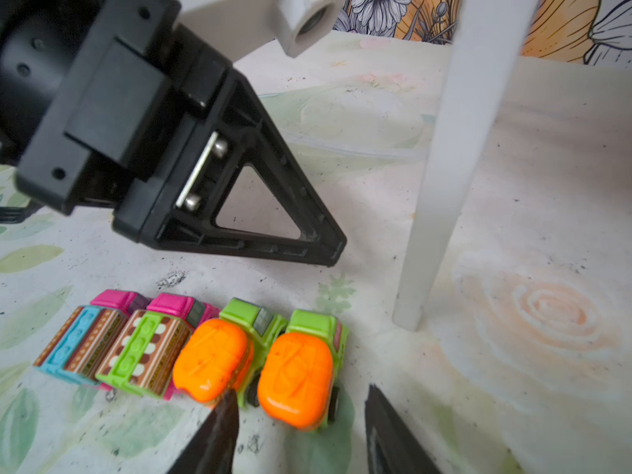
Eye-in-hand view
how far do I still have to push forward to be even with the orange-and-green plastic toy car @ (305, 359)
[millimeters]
9 mm
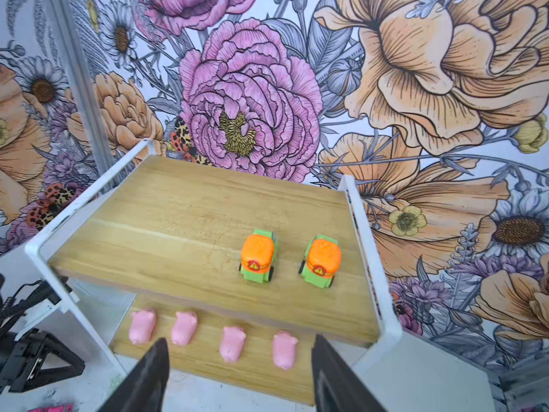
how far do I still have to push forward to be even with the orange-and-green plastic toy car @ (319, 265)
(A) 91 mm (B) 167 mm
(A)
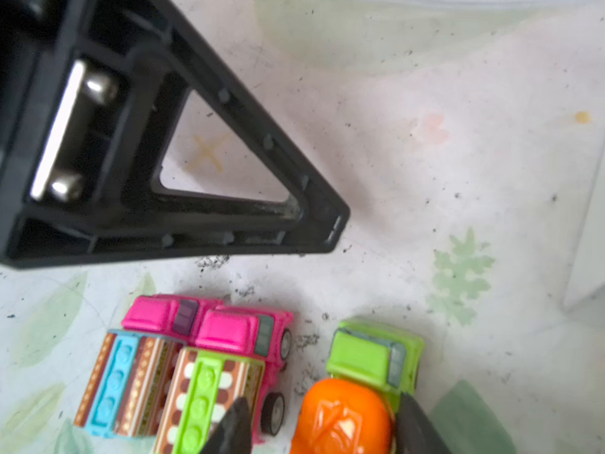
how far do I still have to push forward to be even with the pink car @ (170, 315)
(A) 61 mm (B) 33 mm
(B)
